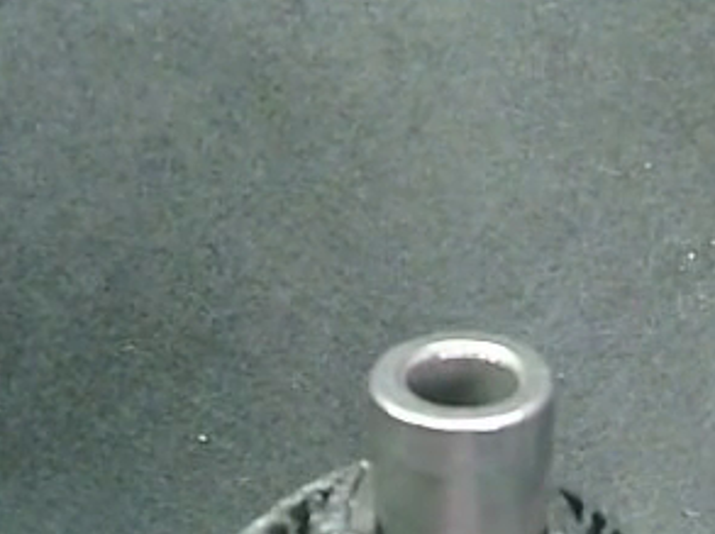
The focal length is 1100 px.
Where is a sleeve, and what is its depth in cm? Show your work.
Location: (462, 513)
Opposite edges: (377, 516), (547, 516)
Span in pixels = 547 - 377 = 170 px
Real span ≈ 1.9 cm
Distance = focal length · real span / span in pixels = 1100 · 1.9 / 170 = 12.3 cm
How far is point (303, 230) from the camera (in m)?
0.23
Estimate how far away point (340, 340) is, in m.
0.23
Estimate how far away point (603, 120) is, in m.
0.23
